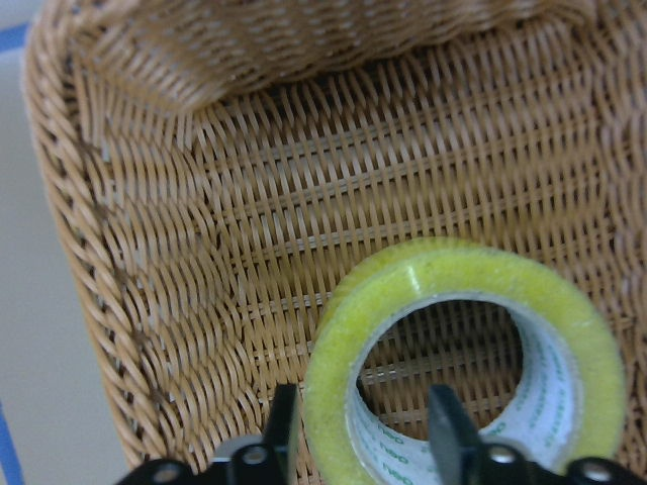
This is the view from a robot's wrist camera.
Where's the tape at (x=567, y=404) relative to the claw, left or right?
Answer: Right
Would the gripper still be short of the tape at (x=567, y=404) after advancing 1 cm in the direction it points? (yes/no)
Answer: Yes
